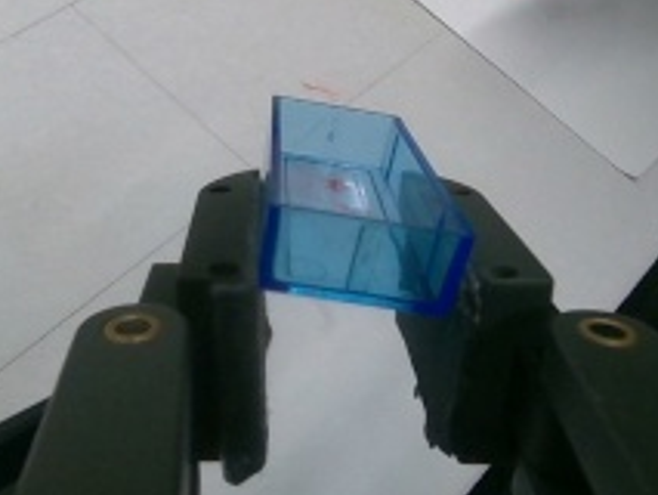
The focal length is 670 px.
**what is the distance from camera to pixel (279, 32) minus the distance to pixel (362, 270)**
It's 150 mm farther away.

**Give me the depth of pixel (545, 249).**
Somewhere near 219 mm.

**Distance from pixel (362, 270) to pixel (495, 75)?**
Approximately 181 mm.

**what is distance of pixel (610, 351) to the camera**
The depth is 77 mm.

